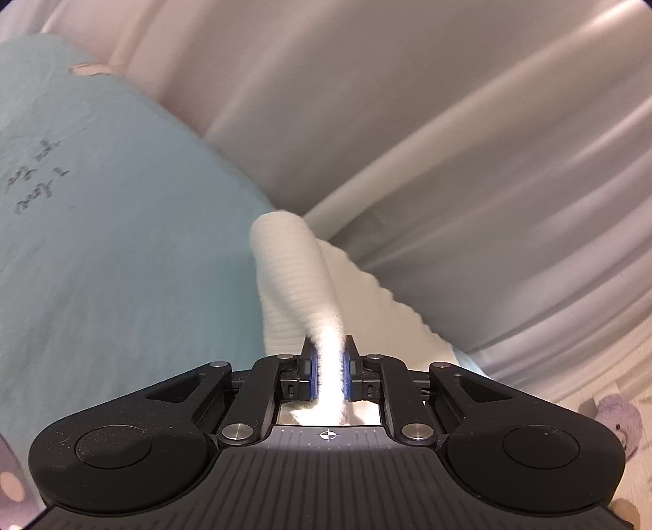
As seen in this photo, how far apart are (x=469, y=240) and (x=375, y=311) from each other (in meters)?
0.205

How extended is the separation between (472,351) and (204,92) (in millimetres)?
704

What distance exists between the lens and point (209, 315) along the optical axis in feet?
0.711

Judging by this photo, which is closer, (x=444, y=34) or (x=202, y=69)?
(x=444, y=34)

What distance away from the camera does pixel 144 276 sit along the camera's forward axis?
0.193 meters

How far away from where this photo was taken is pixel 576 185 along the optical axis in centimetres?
33.2

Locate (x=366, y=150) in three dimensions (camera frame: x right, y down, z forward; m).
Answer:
(0.051, -0.148, 0.356)

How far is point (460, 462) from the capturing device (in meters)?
0.048

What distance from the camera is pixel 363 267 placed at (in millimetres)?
502

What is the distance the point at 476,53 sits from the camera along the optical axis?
249 mm

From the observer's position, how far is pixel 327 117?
13.03 inches

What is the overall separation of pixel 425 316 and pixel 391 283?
11.2 cm

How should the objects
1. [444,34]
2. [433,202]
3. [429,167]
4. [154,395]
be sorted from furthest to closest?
[433,202], [429,167], [444,34], [154,395]

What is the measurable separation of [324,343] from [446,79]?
0.324 m

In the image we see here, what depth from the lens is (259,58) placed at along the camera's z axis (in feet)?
0.935

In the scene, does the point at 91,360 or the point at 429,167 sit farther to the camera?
the point at 429,167

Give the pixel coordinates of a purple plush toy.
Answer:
(615, 424)

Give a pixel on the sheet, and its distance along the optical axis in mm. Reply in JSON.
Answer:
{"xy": [122, 245], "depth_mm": 190}

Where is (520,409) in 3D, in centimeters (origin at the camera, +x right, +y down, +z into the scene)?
(5.0, 3.6, 6.0)
